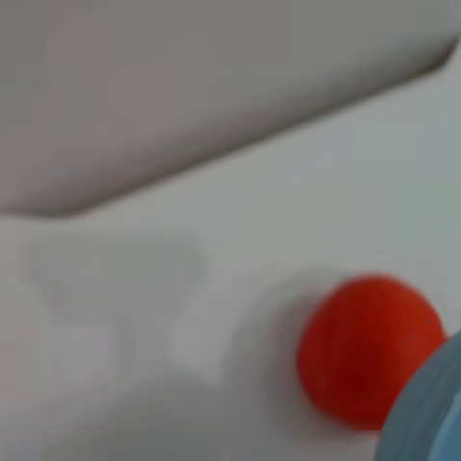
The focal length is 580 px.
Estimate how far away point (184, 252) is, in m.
0.365
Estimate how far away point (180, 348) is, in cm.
33.6
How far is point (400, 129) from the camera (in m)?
0.430
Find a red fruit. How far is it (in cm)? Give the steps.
Pixel: (376, 328)
Opposite edges: (320, 409), (409, 286)
Apparent size = √((409 - 320)² + (409 - 286)²) = 152 px
True size ≈ 8.1 cm
Distance = focal length · true size / apparent size = 580 · 8.1 / 152 = 30.9 cm
